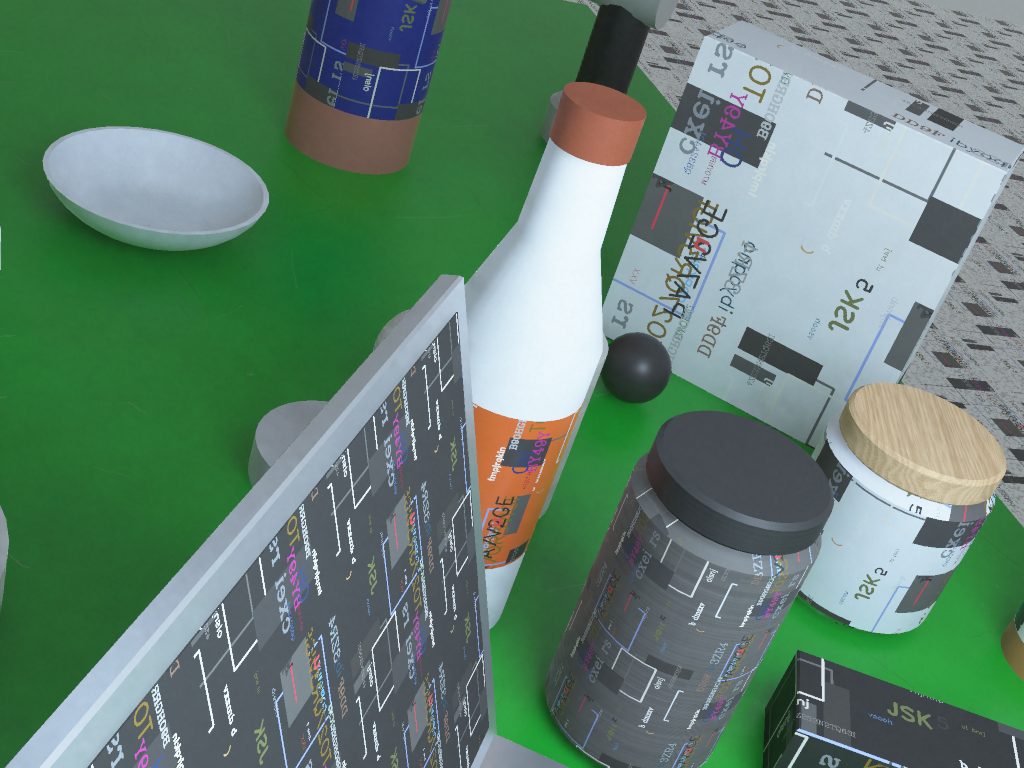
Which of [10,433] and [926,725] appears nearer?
[926,725]

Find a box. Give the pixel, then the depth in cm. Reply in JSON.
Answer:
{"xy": [800, 229], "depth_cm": 73.0}

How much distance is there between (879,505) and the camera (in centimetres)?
60.6

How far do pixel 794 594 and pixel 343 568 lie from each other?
200mm

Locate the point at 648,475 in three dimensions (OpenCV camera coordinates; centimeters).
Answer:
(4.9, 3.3, 48.2)

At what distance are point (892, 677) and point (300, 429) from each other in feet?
0.972

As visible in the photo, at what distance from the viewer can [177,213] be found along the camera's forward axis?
781 millimetres

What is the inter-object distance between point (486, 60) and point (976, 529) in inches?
26.72

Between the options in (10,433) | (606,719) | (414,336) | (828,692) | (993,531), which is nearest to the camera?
(414,336)

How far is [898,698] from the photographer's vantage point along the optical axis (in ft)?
1.819

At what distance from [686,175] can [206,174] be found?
285mm

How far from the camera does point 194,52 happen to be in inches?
38.98

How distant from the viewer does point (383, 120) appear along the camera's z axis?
0.885 m

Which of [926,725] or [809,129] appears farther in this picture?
[809,129]

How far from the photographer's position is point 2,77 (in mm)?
868

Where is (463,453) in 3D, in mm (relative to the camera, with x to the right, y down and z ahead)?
(-16, 23, 442)

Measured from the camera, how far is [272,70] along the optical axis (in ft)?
3.294

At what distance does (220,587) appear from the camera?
0.954ft
